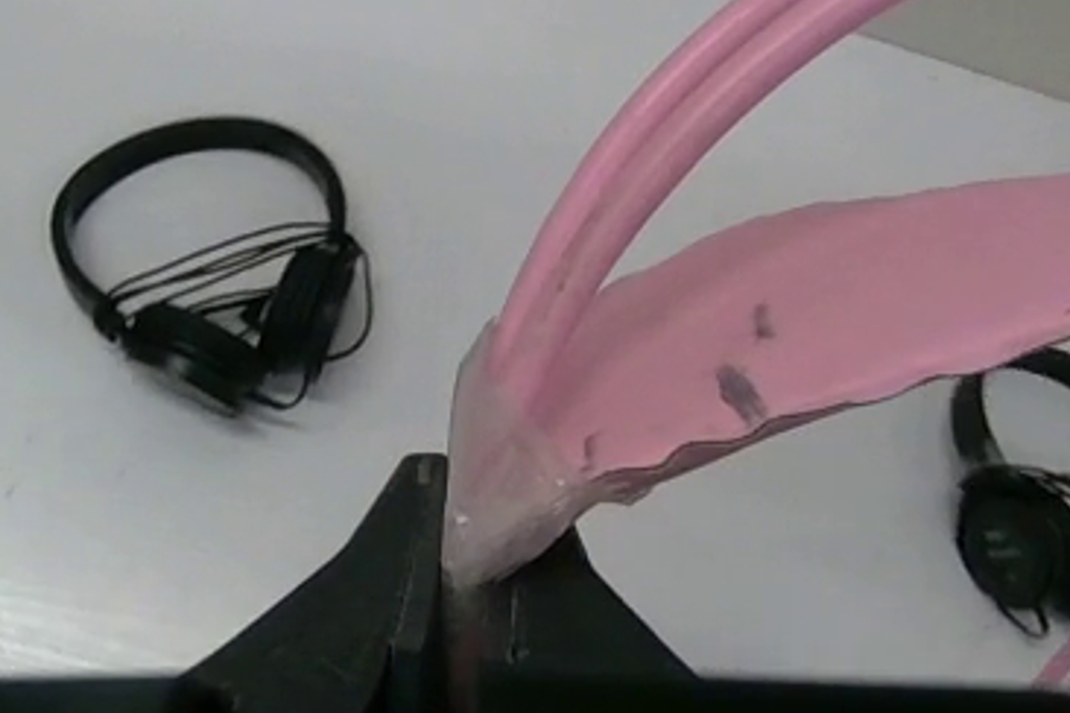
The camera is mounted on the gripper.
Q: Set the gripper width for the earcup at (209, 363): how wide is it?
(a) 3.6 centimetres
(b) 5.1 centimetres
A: a
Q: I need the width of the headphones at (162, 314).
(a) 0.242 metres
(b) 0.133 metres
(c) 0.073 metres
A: b
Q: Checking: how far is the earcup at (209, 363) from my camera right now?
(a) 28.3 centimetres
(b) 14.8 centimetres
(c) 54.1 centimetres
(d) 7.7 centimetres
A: c
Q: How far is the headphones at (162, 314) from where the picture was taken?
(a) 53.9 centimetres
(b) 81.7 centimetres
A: a
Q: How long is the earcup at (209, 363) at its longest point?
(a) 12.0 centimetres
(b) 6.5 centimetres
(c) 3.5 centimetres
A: b
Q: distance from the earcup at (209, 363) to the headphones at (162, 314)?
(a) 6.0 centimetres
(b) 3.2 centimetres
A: b
